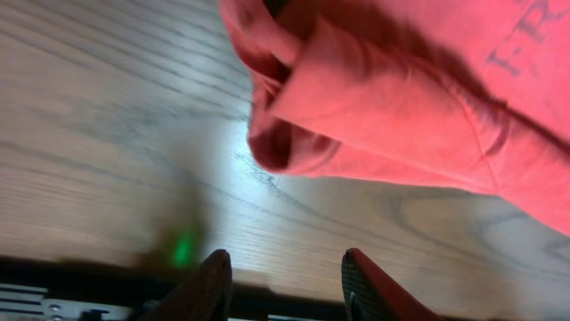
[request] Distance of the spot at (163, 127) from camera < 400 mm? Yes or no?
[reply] Yes.
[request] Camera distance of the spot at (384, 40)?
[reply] I'd say 149 mm.
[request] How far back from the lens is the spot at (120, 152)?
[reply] It's 186 mm away.
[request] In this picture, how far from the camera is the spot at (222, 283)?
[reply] It's roughly 83 mm from the lens.
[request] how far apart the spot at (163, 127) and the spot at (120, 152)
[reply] My estimate is 37 mm.
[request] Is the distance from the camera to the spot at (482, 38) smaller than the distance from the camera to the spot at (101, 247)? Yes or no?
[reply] Yes.
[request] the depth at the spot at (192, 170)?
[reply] Looks like 199 mm.
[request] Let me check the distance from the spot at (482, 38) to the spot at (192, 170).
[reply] It's about 189 mm.
